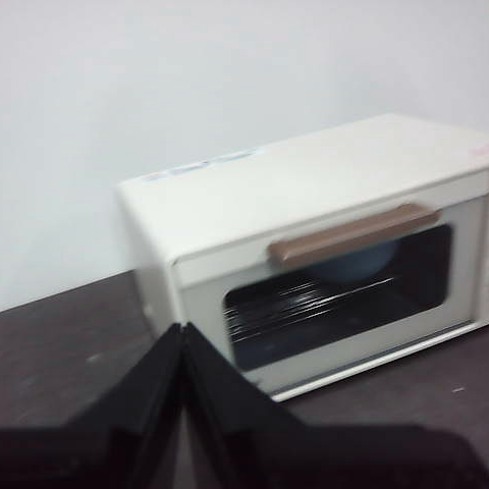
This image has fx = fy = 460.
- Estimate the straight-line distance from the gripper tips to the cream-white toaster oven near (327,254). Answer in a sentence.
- The Euclidean distance from the gripper fingertips to the cream-white toaster oven near (327,254) is 251 millimetres.
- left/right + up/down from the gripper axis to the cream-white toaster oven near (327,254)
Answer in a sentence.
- In the gripper frame, pointing the fingers straight at the cream-white toaster oven near (327,254) calls for a shift of 108 millimetres to the right and 57 millimetres down.
